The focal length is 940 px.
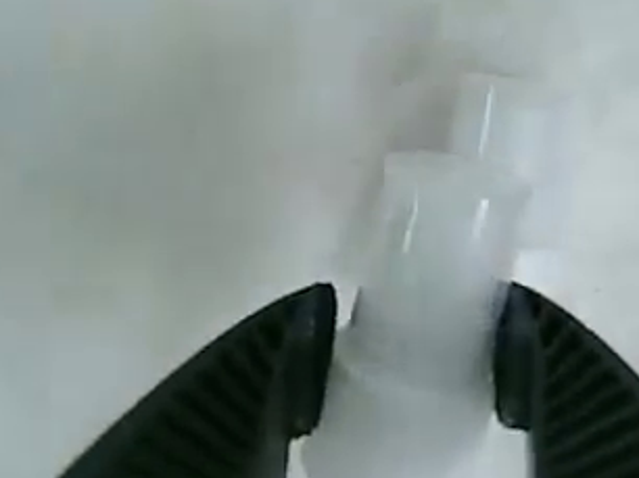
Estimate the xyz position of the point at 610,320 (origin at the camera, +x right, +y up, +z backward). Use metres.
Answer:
(0.052, -0.015, -0.164)

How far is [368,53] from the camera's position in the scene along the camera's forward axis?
0.515ft

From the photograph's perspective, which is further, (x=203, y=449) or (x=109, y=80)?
(x=109, y=80)

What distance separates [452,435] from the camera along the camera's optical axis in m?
0.137

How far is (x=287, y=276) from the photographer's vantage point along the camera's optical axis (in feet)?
0.542

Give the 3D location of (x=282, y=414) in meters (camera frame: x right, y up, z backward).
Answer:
(-0.004, -0.022, -0.118)

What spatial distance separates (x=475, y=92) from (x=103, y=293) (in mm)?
72

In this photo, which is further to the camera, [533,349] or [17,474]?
[17,474]

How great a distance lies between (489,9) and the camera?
0.506 feet

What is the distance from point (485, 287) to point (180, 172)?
5.8cm

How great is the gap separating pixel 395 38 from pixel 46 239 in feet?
0.223

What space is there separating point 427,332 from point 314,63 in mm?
52

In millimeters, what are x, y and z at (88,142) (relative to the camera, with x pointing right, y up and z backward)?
(-38, 16, -163)

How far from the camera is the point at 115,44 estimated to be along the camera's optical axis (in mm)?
159

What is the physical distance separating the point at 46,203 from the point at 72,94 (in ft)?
0.062

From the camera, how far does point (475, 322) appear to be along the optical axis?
0.134 metres

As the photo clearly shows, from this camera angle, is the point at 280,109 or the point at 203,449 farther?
the point at 280,109

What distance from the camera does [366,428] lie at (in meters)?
0.137

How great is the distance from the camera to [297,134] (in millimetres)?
160

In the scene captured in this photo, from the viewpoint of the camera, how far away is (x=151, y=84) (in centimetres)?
16.0
